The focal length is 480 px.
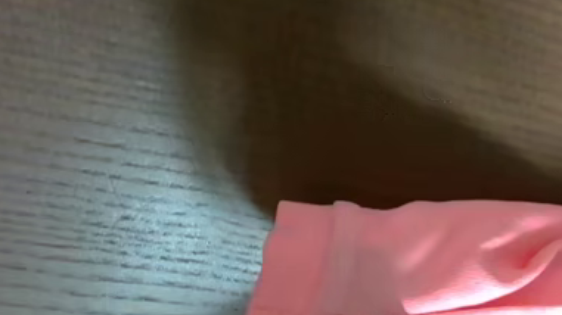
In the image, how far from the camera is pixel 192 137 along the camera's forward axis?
0.142 m

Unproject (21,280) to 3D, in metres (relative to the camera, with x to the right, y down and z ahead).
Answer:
(-0.075, 0.036, 0.150)

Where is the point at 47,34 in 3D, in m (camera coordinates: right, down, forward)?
(-0.058, -0.031, 0.135)

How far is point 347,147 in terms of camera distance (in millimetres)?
145

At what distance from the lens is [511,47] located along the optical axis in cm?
14.0

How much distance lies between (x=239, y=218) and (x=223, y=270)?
18 millimetres

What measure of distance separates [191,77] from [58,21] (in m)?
0.034

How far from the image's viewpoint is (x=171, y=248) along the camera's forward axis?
150 millimetres

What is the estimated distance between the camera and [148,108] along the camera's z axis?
0.140 meters

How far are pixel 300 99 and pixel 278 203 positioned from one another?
0.101ft

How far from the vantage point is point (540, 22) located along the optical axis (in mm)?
138

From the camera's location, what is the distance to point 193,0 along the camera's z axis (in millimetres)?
134

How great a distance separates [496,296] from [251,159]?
0.083 metres

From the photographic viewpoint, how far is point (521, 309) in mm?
132

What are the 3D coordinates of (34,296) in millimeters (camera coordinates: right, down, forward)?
(-72, 42, 152)

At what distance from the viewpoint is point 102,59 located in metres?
0.136

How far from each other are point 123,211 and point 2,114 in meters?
0.038

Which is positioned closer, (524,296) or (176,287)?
(524,296)
